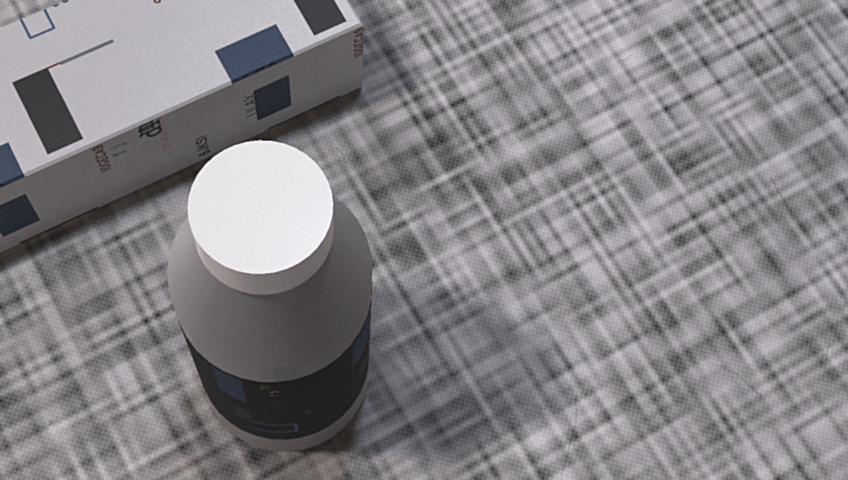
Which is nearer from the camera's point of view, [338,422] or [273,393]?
[273,393]

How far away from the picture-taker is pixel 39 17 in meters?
0.392

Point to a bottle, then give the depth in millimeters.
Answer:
(273, 296), 293 millimeters

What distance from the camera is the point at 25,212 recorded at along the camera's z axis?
15.46 inches

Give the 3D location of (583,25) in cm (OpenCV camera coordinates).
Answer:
(5.2, -7.0, 44.6)

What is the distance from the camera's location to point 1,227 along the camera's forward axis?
1.290 feet

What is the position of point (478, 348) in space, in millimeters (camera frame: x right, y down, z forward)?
(16, 32, 404)

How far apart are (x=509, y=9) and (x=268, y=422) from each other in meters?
0.167

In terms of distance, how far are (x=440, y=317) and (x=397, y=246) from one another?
2.6cm

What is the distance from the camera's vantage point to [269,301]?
0.294 meters

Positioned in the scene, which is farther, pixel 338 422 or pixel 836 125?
pixel 836 125

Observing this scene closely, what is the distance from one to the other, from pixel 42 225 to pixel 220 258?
14.6 centimetres

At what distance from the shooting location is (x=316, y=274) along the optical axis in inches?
11.65

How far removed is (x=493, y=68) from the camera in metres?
0.439

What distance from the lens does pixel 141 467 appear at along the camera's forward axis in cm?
38.6

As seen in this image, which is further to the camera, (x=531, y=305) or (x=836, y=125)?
(x=836, y=125)

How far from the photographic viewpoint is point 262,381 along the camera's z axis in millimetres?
321

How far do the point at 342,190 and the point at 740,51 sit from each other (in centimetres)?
13.9
